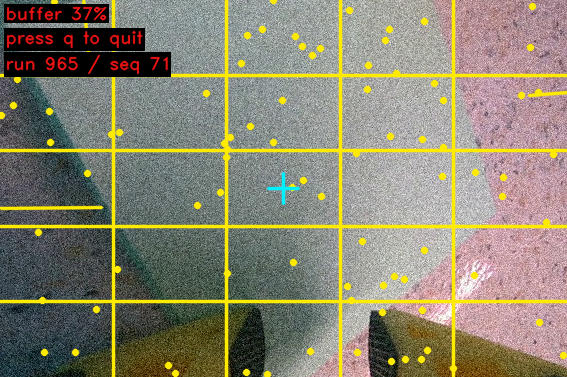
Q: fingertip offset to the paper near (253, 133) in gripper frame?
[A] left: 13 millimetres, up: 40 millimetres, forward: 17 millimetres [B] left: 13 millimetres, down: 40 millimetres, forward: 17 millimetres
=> A
